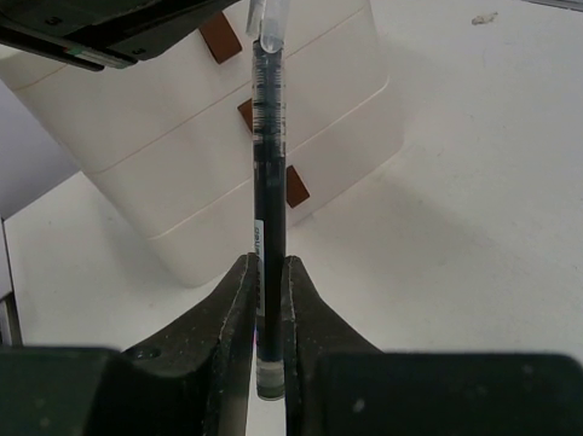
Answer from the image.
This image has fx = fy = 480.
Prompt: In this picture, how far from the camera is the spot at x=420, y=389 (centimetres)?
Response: 3.2 cm

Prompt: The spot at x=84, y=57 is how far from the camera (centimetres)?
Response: 17.5 cm

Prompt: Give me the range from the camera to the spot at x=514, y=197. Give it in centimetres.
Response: 39.5 cm

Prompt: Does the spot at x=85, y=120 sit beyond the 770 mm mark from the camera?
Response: no

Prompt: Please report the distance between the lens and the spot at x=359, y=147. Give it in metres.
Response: 0.450 m

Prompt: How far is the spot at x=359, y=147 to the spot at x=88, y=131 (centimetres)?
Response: 23.9 cm

